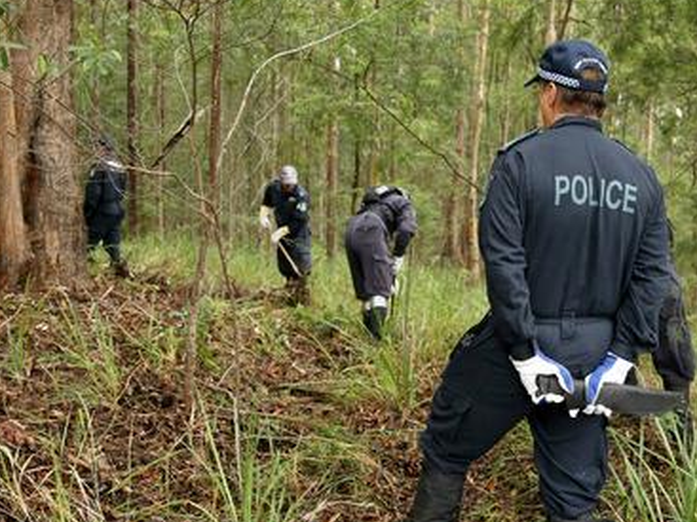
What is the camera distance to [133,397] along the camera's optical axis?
4.23 m

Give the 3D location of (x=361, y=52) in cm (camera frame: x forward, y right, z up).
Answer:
(849, 17, 237)

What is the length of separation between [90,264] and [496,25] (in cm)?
797

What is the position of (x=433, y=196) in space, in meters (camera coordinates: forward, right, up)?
(19.21, 2.25, 1.68)

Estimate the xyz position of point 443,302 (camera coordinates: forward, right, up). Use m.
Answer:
(6.60, 0.86, -0.38)

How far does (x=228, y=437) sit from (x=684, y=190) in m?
7.92

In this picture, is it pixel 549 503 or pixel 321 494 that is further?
pixel 321 494

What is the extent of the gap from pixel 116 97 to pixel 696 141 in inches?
468

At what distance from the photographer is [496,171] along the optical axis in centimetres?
275

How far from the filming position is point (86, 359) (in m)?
4.24

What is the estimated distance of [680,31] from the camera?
20.8 feet

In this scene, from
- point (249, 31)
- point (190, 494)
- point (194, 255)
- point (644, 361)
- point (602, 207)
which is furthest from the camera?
point (194, 255)

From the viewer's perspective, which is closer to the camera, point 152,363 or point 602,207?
point 602,207

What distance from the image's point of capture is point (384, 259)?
6463 mm

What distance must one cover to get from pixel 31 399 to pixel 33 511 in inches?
41.4

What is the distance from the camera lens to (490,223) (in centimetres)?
267

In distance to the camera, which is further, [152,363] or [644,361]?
[644,361]

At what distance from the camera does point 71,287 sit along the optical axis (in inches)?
230

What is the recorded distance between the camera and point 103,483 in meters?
3.37

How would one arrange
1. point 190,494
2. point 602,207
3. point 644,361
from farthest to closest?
1. point 644,361
2. point 190,494
3. point 602,207

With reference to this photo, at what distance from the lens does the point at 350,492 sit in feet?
11.9

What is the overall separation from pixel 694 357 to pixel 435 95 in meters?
9.66

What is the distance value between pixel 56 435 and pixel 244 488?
1.04m
